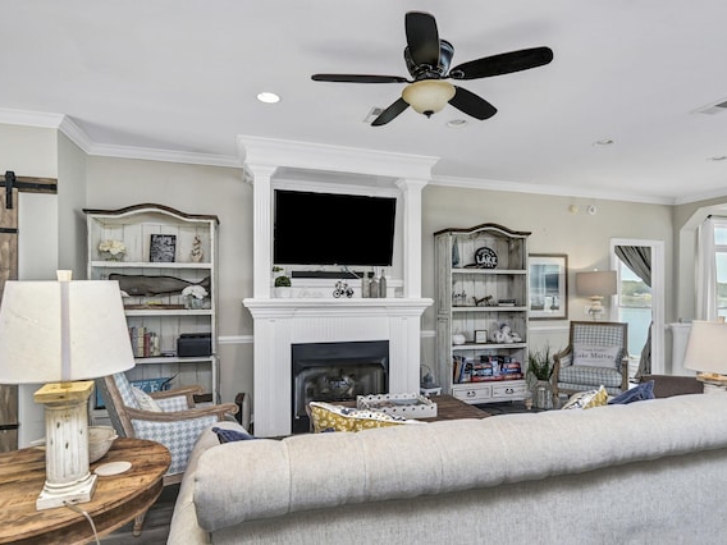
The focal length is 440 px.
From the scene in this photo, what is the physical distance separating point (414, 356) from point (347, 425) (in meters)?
2.74

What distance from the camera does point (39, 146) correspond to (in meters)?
3.20

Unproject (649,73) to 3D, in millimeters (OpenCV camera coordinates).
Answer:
(1639, -1139, 2444)

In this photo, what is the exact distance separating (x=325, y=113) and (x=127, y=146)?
6.47 feet

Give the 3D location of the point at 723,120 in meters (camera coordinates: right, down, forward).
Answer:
(2.65, -1.12, 3.12)

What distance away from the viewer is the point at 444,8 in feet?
6.23

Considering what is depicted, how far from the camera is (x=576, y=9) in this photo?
6.19ft

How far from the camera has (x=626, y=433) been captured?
135 centimetres

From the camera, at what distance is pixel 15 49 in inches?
91.5

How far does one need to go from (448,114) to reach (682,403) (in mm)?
2348

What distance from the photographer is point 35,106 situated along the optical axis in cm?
305

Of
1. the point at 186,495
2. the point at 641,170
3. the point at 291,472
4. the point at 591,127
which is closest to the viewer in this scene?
the point at 291,472

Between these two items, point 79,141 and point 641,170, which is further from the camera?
point 641,170

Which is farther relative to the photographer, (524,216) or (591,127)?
(524,216)

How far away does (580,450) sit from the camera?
1.30 m

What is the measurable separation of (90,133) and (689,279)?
7.26m

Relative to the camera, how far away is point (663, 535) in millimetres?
1453

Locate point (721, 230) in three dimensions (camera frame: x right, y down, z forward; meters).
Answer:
(5.37, -0.62, 6.37)

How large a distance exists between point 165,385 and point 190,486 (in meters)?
2.61

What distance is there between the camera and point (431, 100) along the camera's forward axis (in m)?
2.06

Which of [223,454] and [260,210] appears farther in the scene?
[260,210]

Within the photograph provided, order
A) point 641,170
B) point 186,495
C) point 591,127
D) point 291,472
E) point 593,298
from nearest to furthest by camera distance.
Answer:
1. point 291,472
2. point 186,495
3. point 591,127
4. point 641,170
5. point 593,298

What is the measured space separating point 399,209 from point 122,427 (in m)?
3.26
